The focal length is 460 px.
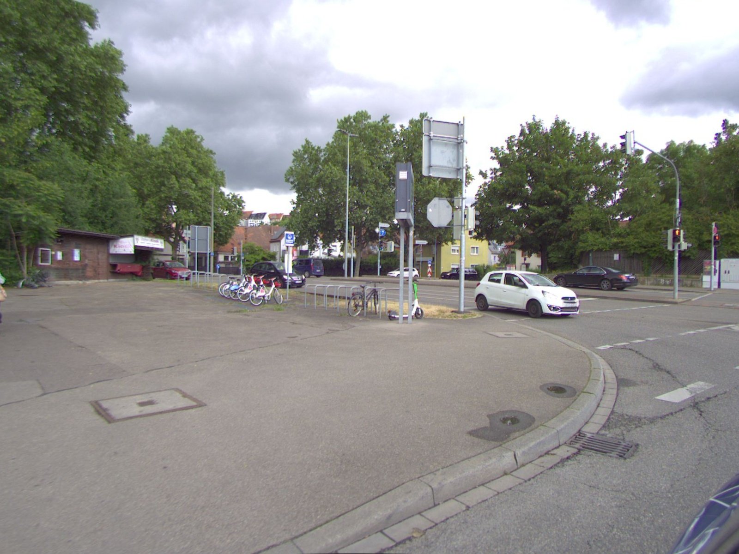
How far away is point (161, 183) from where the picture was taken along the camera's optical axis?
58.3 m

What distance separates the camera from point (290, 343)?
348 inches

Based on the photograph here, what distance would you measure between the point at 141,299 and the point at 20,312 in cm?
469

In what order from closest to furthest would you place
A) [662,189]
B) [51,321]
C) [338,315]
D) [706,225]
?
[51,321]
[338,315]
[706,225]
[662,189]

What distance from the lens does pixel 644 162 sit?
37925 millimetres

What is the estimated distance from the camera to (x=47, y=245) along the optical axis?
22.7 meters

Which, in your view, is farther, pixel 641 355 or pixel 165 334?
pixel 165 334

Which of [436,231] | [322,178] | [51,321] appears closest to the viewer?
[51,321]

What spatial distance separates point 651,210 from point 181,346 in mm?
35771

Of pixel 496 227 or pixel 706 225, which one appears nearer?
pixel 706 225

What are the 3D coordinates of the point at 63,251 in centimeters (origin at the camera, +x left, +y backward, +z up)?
(1621, -2378, 129)

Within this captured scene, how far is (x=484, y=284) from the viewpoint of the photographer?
17130mm

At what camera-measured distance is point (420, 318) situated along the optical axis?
43.1 feet

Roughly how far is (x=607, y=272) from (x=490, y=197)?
752 inches

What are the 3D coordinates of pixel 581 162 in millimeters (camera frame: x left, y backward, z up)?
(-18912, -41480, 9875)

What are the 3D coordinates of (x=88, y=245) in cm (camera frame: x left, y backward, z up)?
(1619, -2597, 172)

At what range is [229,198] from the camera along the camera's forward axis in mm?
65448

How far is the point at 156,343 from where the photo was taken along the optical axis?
27.8 ft

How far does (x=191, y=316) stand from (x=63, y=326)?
3.45 metres

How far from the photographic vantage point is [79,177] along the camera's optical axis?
98.9ft

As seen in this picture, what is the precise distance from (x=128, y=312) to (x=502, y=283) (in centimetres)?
1241

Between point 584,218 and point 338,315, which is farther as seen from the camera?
point 584,218

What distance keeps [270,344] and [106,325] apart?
15.7 feet
